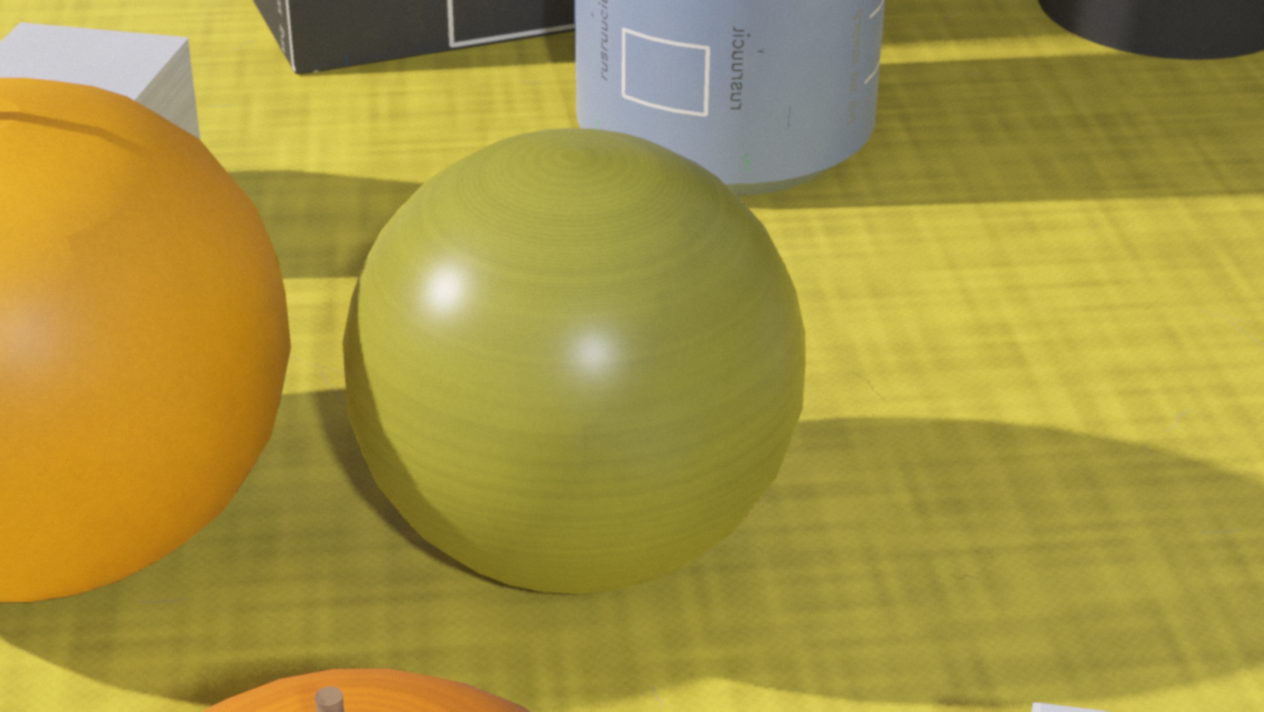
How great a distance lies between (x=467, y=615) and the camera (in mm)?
302

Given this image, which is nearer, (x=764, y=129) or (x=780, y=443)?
(x=780, y=443)

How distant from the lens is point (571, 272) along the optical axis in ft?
0.87

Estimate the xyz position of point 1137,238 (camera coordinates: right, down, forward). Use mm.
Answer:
(97, -22, 394)

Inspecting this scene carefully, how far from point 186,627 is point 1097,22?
26.3 cm

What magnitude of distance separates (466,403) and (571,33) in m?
0.22

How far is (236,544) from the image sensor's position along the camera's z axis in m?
0.32

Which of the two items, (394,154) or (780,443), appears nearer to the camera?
(780,443)

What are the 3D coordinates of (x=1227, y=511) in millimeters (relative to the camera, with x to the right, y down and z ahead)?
(94, 24, 324)

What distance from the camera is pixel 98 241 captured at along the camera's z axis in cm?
26.7

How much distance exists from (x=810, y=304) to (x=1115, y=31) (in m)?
0.13

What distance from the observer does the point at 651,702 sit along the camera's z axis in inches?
11.29

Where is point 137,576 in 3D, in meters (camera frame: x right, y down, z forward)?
(-0.074, 0.033, 0.309)

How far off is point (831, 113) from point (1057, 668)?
0.461 feet

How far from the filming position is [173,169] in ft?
0.92

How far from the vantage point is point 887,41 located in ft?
1.53

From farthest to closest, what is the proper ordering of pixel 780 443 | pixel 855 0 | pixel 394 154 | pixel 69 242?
pixel 394 154, pixel 855 0, pixel 780 443, pixel 69 242

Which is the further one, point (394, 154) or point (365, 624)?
point (394, 154)

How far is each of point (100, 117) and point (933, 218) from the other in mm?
177

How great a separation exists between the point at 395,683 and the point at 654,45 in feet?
0.67

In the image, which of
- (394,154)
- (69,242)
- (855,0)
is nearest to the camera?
(69,242)

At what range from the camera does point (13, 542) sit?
0.27 meters

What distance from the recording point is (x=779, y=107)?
1.282 ft
